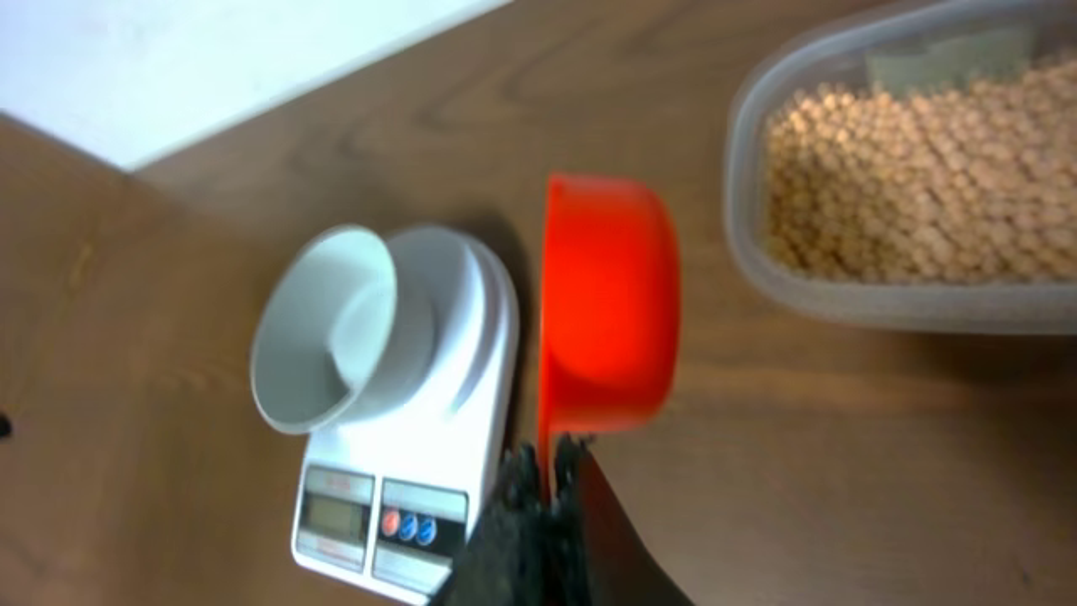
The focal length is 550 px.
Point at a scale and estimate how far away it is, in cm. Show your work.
Location: (397, 477)
Opposite edges: (254, 389), (504, 427)
Apparent size = √((504 - 254)² + (427 - 389)²) = 253 px
True size ≈ 14.7 cm
Distance from the camera = focal length · true size / apparent size = 550 · 14.7 / 253 = 32.0 cm
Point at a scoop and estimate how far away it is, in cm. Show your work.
Location: (611, 268)
Opposite edges: (540, 331), (676, 336)
Apparent size = √((676 - 540)² + (336 - 331)²) = 136 px
True size ≈ 2.4 cm
Distance from the camera = focal length · true size / apparent size = 550 · 2.4 / 136 = 9.7 cm
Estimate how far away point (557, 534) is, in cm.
7.4
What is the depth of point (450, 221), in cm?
40.9
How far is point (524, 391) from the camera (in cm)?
31.7
